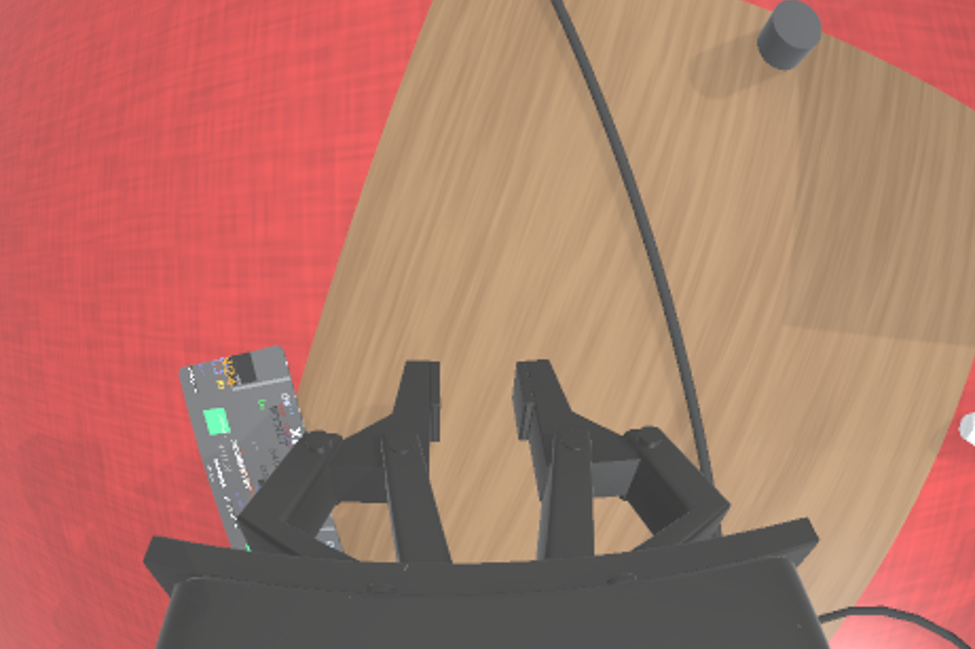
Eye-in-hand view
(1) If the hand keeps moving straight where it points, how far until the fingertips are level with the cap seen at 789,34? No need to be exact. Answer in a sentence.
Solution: That'd be 4 cm.
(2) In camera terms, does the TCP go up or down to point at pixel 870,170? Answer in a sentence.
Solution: I'd say up.
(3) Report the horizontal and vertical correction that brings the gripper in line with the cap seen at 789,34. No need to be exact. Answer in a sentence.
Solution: Move the gripper 9 cm right and 8 cm up.
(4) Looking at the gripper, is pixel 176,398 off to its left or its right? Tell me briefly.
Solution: Hmm, left.
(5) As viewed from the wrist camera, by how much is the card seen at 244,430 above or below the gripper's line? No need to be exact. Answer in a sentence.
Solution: It's 6 cm down.
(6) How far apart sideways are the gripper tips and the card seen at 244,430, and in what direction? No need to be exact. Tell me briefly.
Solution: Close to 8 cm left.
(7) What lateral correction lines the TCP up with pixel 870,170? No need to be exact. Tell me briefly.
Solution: Roughly 12 cm right for pixel 870,170.
